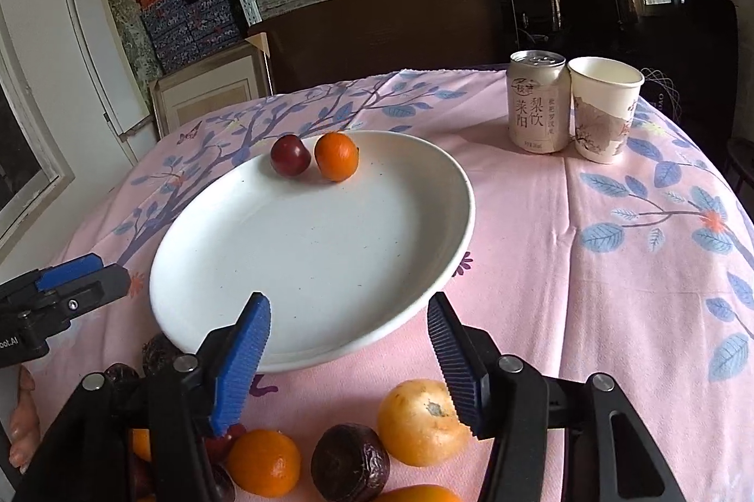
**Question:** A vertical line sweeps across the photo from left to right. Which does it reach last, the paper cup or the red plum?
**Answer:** the paper cup

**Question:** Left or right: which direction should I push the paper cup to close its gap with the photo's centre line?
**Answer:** left

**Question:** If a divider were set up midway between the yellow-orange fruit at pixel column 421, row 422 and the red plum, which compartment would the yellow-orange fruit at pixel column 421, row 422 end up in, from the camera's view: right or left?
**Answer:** right

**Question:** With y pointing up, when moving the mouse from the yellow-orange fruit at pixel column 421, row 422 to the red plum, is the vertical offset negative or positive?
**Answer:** positive

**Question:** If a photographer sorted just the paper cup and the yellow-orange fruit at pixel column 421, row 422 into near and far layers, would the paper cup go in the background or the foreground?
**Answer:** the background

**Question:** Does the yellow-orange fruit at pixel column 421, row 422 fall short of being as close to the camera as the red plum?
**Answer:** no

